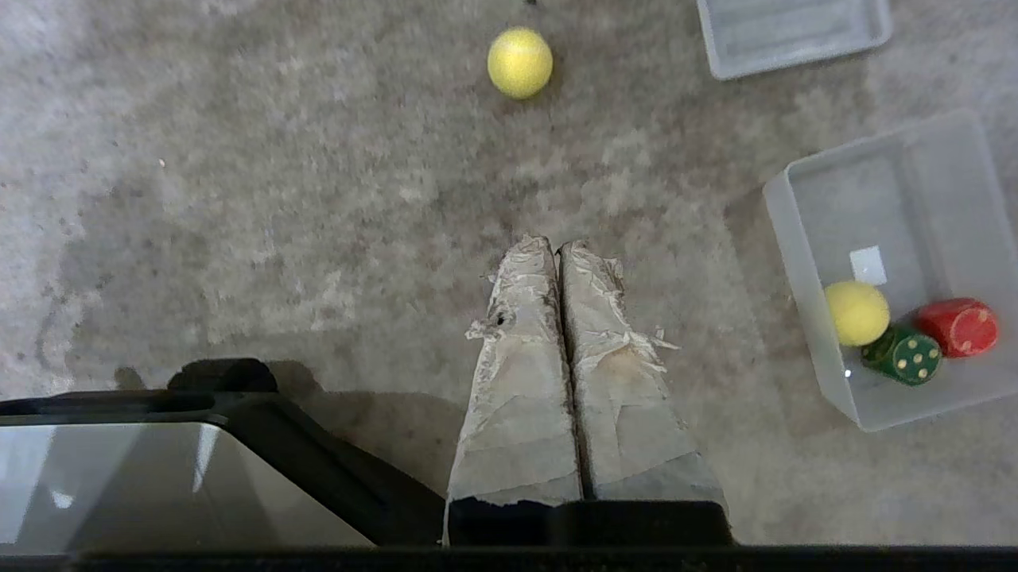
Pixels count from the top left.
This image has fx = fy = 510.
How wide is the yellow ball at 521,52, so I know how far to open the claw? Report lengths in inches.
2.6
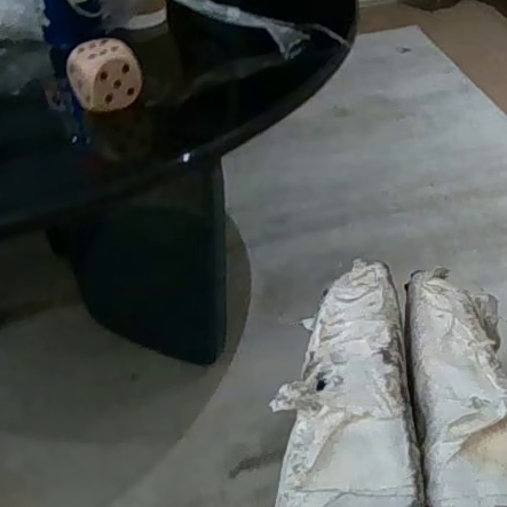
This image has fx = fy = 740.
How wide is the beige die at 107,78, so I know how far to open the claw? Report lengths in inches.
2.4
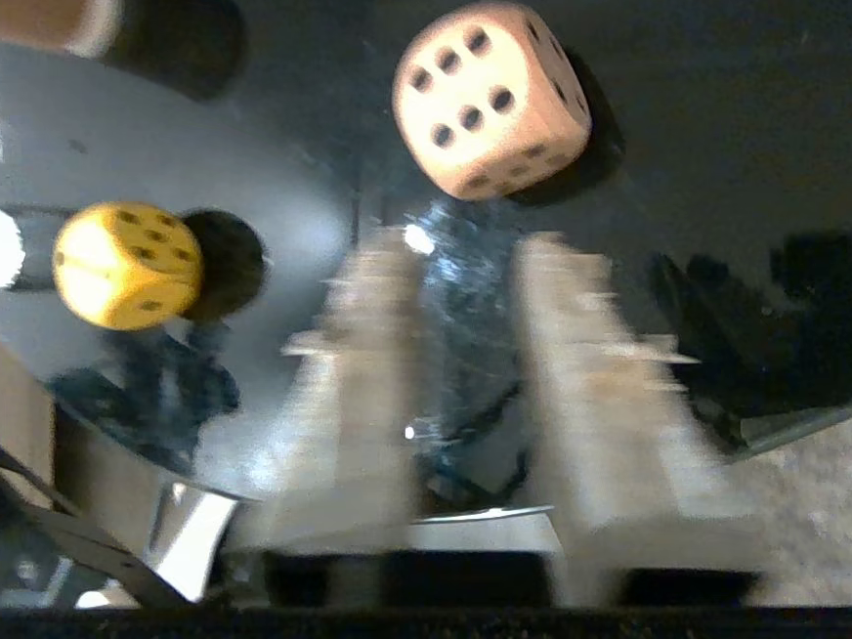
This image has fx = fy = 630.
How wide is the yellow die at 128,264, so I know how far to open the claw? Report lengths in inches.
2.8
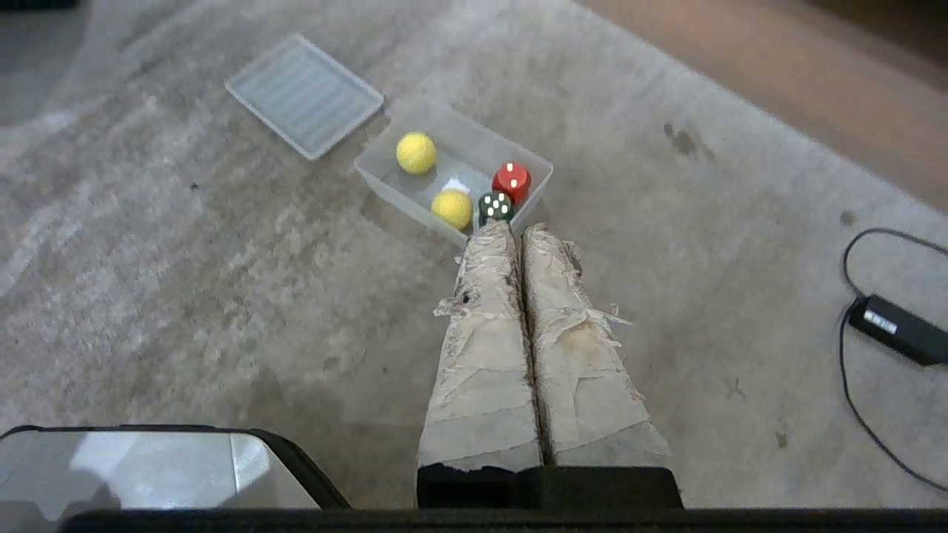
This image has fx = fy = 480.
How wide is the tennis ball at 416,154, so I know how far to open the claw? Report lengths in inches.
2.6
